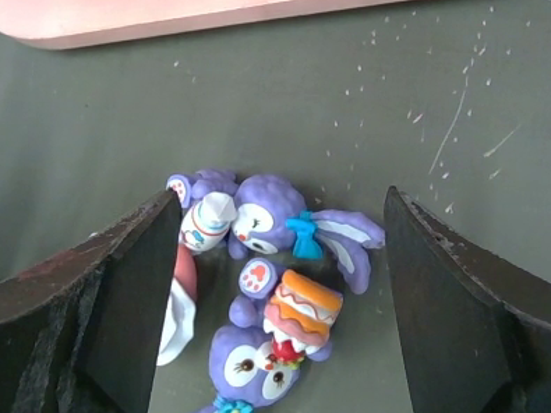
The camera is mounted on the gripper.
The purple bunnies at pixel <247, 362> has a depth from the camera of 8 inches.
